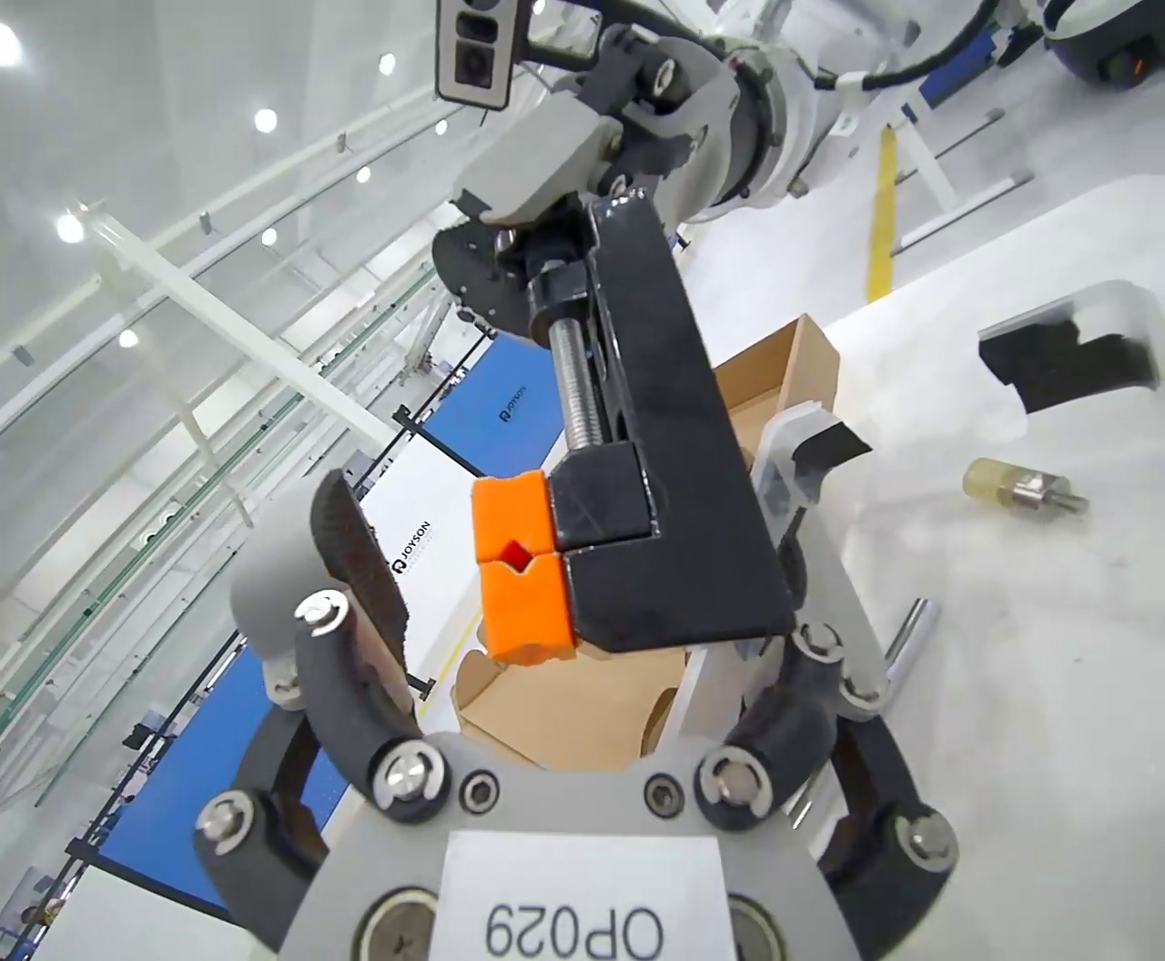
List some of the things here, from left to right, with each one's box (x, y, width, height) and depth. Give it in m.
1. blue partition panel: [101, 651, 246, 254], 1.836 m
2. blue partition panel: [425, 335, 137, 142], 3.404 m
3. cardboard box: [452, 649, 233, 123], 0.341 m
4. silver metal rod: [548, 318, 55, 132], 0.099 m
5. cardboard box: [715, 315, 125, 150], 0.400 m
6. silver metal rod: [788, 598, 150, 231], 0.234 m

